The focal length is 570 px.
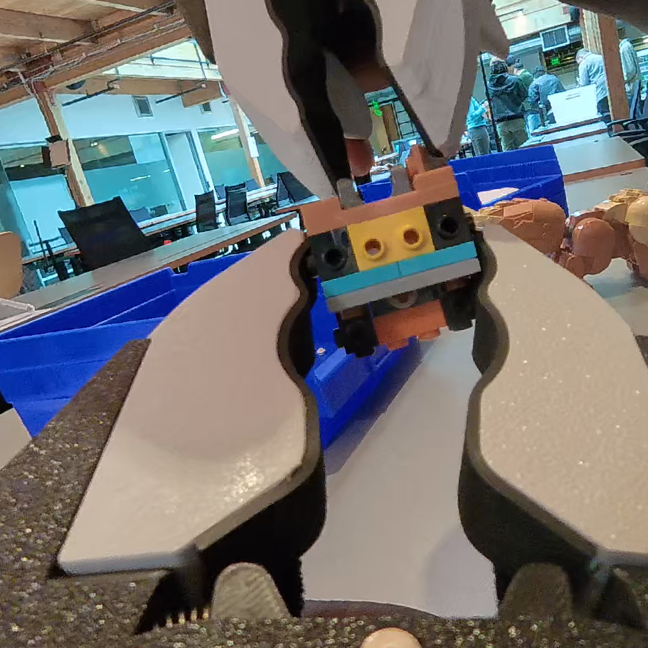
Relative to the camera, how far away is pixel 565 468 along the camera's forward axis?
70 mm

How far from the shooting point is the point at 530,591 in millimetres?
59

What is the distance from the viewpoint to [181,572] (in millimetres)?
67

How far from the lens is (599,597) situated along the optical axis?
0.209 ft

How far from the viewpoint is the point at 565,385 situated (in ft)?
0.263

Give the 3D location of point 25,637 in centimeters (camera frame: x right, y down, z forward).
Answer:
(-2.8, 3.0, 6.3)

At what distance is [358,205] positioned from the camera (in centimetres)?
11.4

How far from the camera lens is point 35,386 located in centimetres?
46.3

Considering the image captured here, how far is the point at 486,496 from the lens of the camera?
0.234ft

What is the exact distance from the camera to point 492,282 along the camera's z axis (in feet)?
0.334
